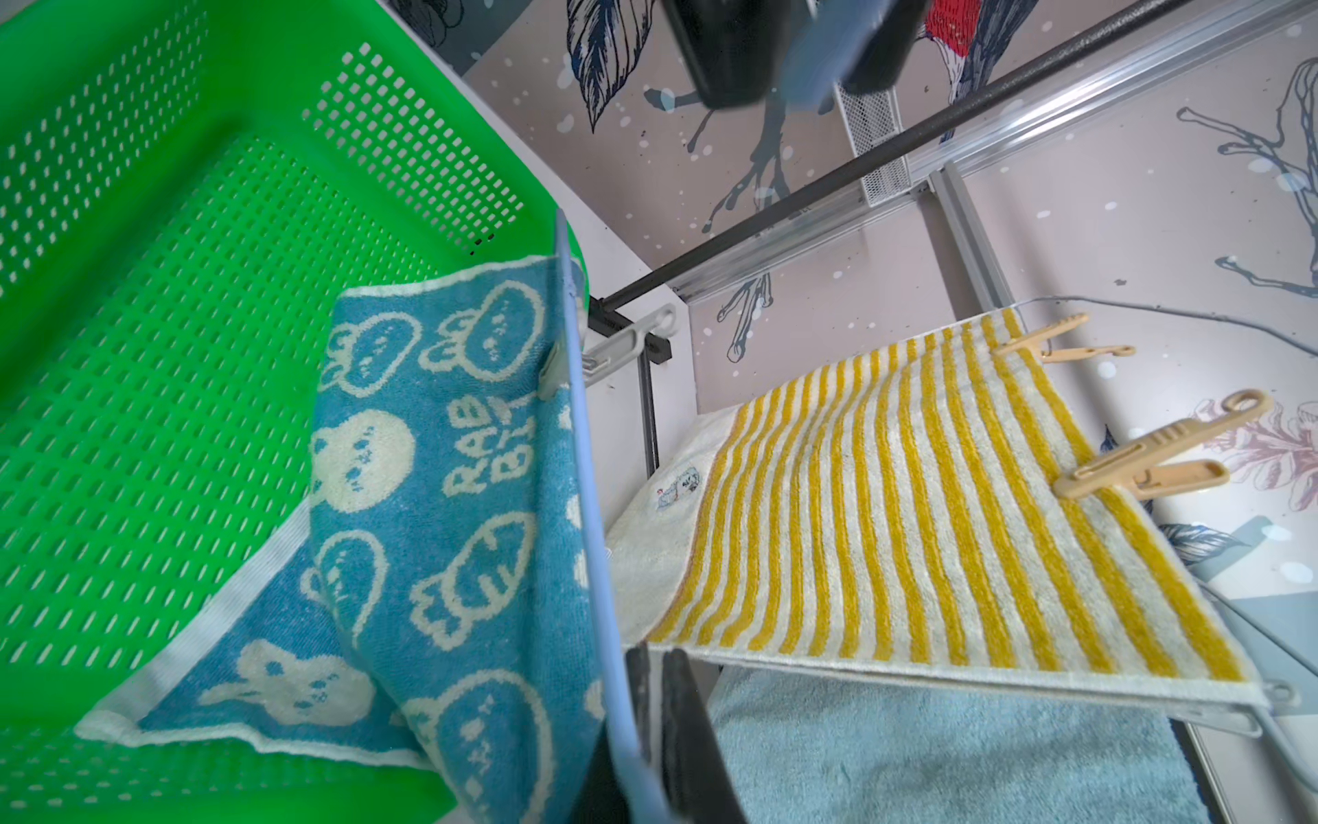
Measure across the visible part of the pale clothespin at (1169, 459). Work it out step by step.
Actual span ≈ 3.0 cm
Opposite edges: (1156, 430), (1184, 491)
Apparent span = √((1184 - 1156)² + (491 - 430)²) = 67 px
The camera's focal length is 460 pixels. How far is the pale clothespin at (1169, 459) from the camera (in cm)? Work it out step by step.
Distance = focal length × actual span / apparent span = 460 × 3.0 / 67 = 20.6 cm
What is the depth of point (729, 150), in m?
0.644
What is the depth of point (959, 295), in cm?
61.0
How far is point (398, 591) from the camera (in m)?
0.194
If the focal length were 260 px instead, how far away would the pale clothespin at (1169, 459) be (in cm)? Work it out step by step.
Distance = focal length × actual span / apparent span = 260 × 3.0 / 67 = 11.6 cm
